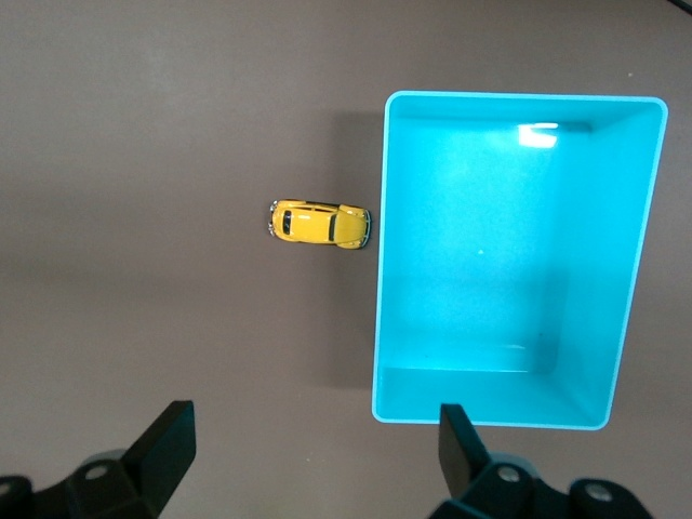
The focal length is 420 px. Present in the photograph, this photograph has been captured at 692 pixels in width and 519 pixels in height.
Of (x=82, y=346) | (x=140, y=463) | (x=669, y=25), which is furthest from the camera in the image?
(x=82, y=346)

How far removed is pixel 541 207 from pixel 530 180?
0.034 m

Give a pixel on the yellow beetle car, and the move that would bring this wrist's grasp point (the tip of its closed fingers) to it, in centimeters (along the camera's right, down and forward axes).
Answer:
(318, 224), offset (-2.2, -9.9, 28.7)

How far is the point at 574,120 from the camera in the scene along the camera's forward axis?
0.432 meters

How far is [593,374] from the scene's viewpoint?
43.7 centimetres

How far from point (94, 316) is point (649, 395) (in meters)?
0.706

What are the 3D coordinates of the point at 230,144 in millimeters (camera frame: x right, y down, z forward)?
(-132, -132, 470)

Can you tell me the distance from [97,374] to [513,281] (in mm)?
539

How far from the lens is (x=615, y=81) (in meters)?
0.441

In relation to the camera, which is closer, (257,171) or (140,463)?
(140,463)

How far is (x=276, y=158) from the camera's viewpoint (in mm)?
472

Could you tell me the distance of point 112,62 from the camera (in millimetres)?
453

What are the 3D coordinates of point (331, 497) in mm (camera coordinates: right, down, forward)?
(-24, 327, 574)

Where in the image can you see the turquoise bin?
(380,324)

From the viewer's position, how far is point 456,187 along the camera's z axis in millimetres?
471

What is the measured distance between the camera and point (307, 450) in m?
0.558

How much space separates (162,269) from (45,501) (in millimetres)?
434

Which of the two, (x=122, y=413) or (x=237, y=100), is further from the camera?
(x=122, y=413)

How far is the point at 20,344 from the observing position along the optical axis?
536mm
